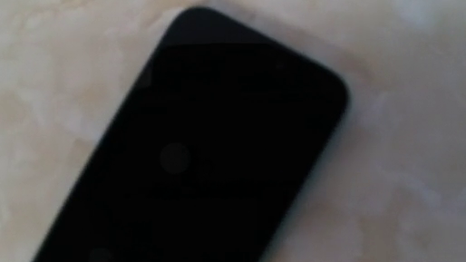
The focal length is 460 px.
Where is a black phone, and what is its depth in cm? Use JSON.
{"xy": [177, 205], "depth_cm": 15.7}
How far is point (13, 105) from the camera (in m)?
0.181
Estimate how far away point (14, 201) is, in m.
0.174
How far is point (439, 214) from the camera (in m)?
0.152
